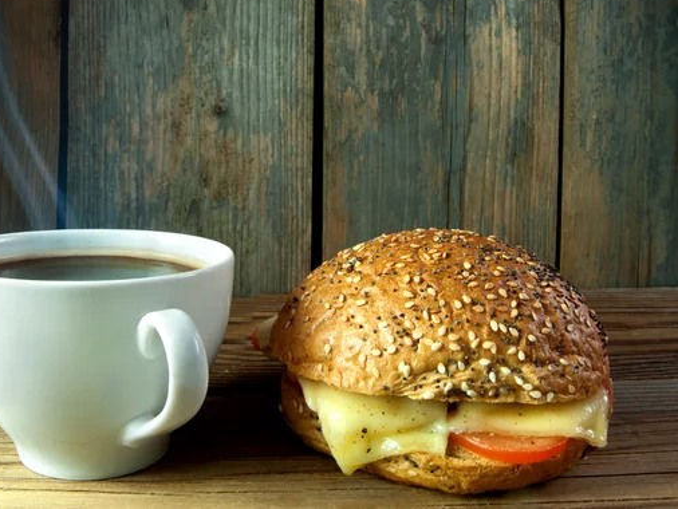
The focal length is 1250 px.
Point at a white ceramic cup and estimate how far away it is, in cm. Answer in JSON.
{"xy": [86, 344], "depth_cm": 37.0}
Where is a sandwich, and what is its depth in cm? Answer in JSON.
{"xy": [442, 363], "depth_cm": 39.0}
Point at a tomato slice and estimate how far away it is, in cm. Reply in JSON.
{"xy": [509, 446], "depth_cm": 39.1}
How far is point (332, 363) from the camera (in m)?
0.403
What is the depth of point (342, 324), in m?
0.411
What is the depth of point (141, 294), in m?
0.371
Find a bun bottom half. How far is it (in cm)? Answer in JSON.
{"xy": [432, 465], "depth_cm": 39.2}
